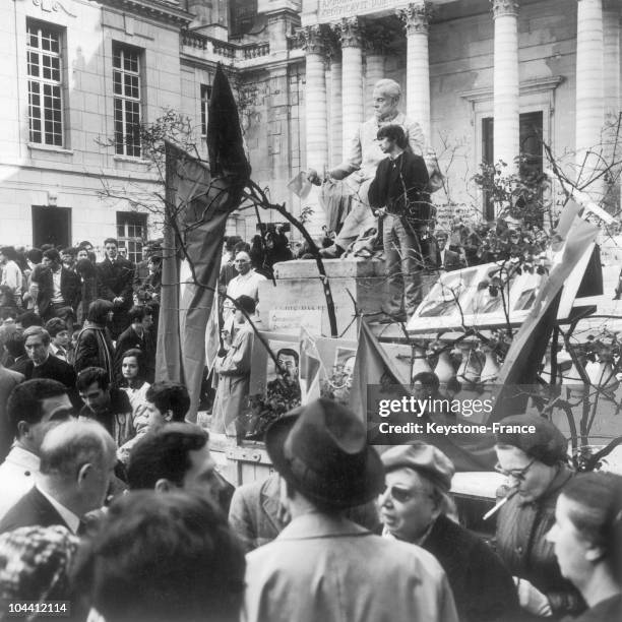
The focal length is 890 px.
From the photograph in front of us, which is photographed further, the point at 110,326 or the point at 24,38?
the point at 24,38

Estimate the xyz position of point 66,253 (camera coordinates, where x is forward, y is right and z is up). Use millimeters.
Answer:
(14961, -4117, 967)

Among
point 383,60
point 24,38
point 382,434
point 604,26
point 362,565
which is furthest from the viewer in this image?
point 383,60

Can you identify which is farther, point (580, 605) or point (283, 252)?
point (283, 252)

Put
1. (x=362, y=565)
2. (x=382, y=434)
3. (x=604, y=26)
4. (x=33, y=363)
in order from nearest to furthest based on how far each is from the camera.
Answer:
(x=362, y=565) < (x=382, y=434) < (x=33, y=363) < (x=604, y=26)

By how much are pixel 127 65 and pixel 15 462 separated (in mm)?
25317

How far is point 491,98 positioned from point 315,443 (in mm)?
29721

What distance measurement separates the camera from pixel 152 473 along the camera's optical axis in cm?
353

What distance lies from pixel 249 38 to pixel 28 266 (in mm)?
24637

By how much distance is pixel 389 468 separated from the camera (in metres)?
3.50

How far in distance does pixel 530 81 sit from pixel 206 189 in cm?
2504

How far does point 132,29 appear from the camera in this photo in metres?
27.5

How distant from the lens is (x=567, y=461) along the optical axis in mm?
4980

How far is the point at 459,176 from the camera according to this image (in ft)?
101

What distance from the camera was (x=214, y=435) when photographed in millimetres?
8828

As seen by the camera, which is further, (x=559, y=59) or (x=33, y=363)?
(x=559, y=59)

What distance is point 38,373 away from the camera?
748cm

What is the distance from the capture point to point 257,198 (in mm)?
6605

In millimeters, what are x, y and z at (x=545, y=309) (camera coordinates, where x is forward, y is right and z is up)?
(5461, 1440, 9)

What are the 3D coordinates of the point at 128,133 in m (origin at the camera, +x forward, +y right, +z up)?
(27.62, -5.67, 5.52)

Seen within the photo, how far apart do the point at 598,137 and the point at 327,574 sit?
2584cm

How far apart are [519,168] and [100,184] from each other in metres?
21.5

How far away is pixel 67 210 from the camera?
1042 inches
